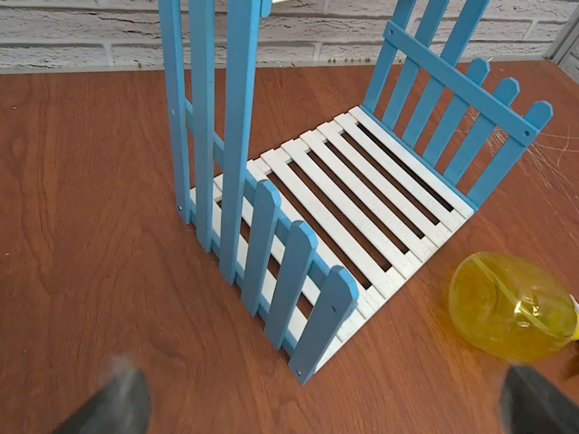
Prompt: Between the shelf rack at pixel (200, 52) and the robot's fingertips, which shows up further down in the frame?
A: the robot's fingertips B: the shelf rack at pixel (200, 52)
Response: A: the robot's fingertips

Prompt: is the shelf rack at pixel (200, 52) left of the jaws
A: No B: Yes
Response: B: Yes

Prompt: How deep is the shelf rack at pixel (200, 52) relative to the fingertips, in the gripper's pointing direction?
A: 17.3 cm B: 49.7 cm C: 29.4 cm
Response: A: 17.3 cm

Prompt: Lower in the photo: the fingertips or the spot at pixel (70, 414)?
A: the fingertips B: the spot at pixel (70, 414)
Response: B: the spot at pixel (70, 414)

